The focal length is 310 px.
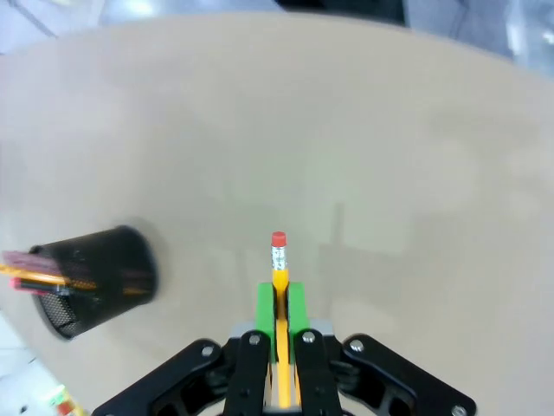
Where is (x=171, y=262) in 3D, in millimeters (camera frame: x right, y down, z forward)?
(-93, 40, 264)

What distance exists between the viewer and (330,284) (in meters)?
0.216

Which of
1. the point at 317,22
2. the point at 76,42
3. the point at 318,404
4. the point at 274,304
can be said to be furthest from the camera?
the point at 76,42

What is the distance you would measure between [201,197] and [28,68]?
1.239 feet

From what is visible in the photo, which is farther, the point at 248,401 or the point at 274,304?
the point at 274,304

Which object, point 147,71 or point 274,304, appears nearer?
point 274,304

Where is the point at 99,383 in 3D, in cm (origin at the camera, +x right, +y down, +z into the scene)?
(-26.1, 24.3, 36.1)

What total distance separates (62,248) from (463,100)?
30.2 centimetres

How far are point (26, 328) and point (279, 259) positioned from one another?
607 mm

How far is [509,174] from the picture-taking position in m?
0.160

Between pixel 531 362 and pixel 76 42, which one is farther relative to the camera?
pixel 76 42

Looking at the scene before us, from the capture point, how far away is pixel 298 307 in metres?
0.144

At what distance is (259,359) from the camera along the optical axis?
0.108m

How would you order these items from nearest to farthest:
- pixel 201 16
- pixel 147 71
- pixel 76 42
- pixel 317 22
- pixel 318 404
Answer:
pixel 318 404, pixel 317 22, pixel 201 16, pixel 147 71, pixel 76 42

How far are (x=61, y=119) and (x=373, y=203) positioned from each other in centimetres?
35.1

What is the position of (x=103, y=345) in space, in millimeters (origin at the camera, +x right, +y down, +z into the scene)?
(-221, 163, 333)

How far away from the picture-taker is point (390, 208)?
0.632ft

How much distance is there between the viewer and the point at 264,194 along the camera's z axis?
0.729 feet

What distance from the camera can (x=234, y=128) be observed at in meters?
0.222

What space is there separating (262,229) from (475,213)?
0.147 m

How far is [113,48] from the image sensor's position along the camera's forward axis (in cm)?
25.2

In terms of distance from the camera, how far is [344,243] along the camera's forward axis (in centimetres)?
20.7

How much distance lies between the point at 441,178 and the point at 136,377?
1.234 feet
